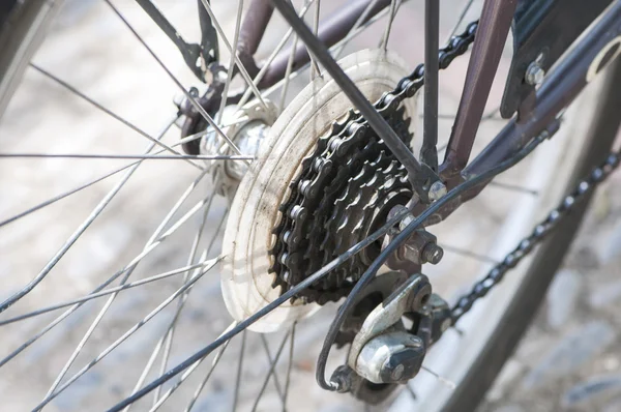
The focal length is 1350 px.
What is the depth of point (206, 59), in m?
0.71
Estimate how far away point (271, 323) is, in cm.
72.5
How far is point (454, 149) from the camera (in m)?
0.68
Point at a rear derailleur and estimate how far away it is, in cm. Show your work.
Pixel: (393, 325)
Edge pixels: (358, 398), (433, 236)
Size in pixels = √((433 - 358)² + (398 - 236)²) = 179 px
Real size ≈ 9.2 cm
Depth = focal length × real size / size in pixels = 1350 × 9.2 / 179 = 69.4 cm
